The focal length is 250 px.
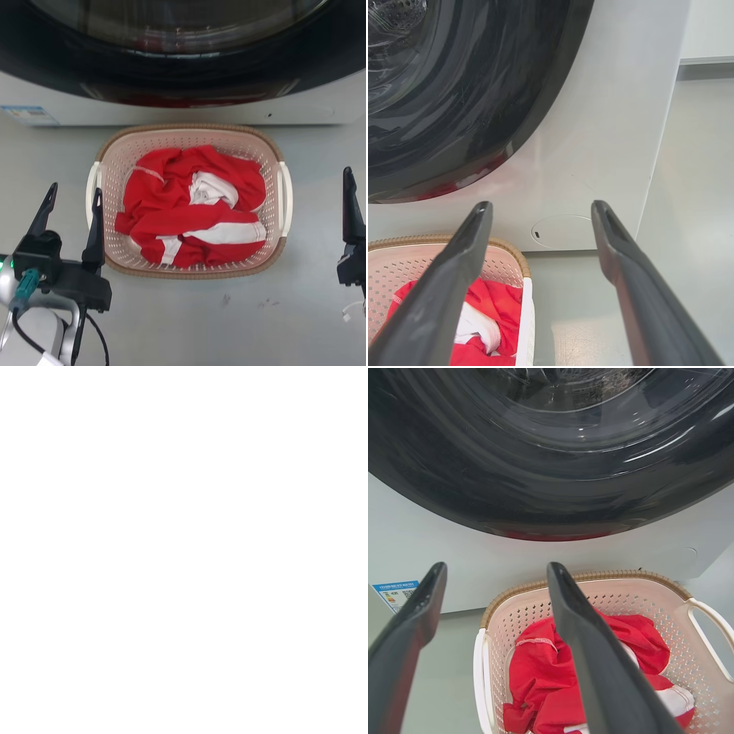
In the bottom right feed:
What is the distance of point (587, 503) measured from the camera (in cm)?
31.0

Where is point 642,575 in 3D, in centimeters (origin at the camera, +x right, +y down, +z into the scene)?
(12.6, 3.6, 38.4)

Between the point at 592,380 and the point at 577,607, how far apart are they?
0.868 feet

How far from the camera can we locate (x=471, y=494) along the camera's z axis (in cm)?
25.7

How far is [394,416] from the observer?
185 mm

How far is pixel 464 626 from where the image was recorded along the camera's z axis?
458mm

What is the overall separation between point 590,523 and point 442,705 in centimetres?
36.2

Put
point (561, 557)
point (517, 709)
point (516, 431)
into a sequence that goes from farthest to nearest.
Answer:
point (561, 557), point (517, 709), point (516, 431)

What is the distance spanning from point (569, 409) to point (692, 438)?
14.0 cm

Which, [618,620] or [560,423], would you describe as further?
[618,620]

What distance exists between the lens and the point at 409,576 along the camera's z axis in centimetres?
35.4

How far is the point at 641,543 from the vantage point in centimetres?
44.6

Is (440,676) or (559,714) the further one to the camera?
(440,676)

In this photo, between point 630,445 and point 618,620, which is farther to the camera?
point 618,620

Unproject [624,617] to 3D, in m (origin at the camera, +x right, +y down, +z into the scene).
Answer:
(0.114, 0.105, 0.417)

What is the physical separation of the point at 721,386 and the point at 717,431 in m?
0.04

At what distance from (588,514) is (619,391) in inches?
5.17

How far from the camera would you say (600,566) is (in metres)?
0.47

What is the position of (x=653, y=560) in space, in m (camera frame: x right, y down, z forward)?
(0.181, 0.018, 0.494)

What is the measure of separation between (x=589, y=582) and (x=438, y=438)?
271mm

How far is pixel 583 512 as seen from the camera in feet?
1.04

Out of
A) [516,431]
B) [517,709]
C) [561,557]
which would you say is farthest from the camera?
[561,557]

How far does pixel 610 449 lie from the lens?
11.38 inches
